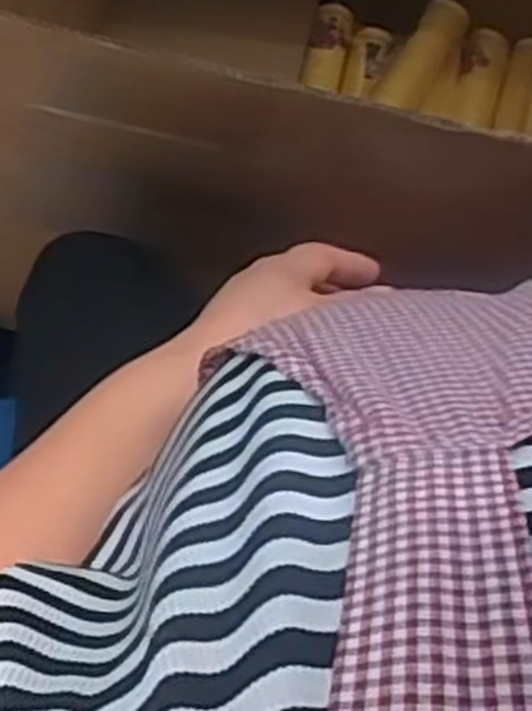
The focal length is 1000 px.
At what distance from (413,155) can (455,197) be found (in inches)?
2.31

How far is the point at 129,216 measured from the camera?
0.92 metres

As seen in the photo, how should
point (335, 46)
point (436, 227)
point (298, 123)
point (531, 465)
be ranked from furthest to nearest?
point (335, 46), point (436, 227), point (298, 123), point (531, 465)

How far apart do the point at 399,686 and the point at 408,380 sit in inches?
4.84

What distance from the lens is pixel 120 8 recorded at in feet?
5.02

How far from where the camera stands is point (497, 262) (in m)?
0.90

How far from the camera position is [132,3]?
1518 millimetres

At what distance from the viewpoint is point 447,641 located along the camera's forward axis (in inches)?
7.33

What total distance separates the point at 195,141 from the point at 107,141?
8.4 centimetres

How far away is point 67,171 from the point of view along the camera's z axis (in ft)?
2.85

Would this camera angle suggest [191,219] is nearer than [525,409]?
No

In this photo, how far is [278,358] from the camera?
32.4cm

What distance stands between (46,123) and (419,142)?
308 millimetres

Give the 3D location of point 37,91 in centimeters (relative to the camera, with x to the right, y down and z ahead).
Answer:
(-18.1, -20.9, 76.6)

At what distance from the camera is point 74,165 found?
2.809 feet

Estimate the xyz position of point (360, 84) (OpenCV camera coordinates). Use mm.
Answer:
(135, -384, 1396)

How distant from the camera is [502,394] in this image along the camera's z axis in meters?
0.28

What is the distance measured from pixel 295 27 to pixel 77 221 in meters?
0.80

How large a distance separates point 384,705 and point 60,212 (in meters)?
0.81

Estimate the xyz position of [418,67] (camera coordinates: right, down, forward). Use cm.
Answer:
(21.1, -39.6, 136.0)

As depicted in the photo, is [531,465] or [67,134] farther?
[67,134]

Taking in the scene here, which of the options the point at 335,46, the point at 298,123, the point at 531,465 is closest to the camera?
the point at 531,465

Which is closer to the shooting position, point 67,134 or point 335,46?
point 67,134
